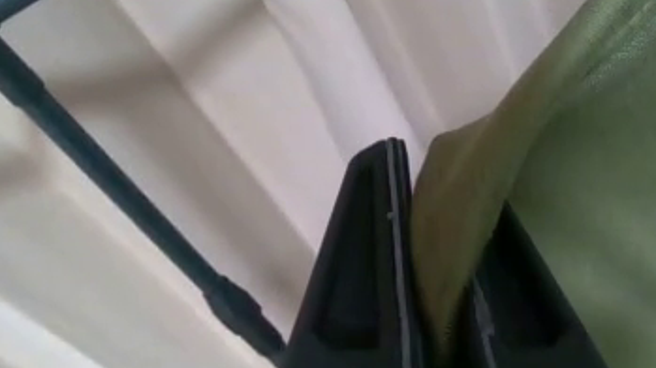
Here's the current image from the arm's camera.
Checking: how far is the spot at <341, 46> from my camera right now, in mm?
It's 541 mm away.
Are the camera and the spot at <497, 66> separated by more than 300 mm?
yes
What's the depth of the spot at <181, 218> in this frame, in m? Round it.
Somewhere near 0.64 m.
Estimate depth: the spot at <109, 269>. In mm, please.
Its depth is about 705 mm.
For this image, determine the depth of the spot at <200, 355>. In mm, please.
Approximately 824 mm.
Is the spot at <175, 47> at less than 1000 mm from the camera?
yes
